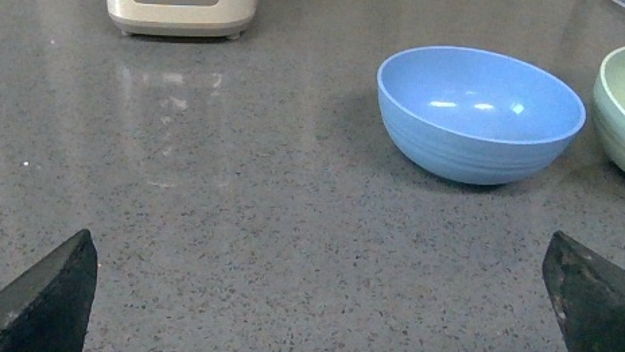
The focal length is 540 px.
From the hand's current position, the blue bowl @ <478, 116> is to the right.
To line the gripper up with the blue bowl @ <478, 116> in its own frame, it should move 15.4 cm right and 12.0 cm down.
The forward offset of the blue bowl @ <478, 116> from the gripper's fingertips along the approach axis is 28.3 cm.
